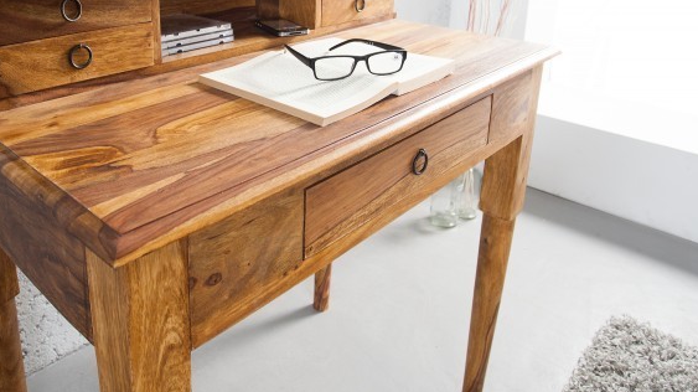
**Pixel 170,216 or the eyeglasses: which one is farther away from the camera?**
The eyeglasses lies farther out.

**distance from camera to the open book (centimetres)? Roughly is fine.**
Somewhere near 110 cm.

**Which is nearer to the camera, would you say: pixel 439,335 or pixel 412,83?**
The closer one is pixel 412,83.

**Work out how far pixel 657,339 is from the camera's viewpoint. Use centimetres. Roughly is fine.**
Its depth is about 175 cm.

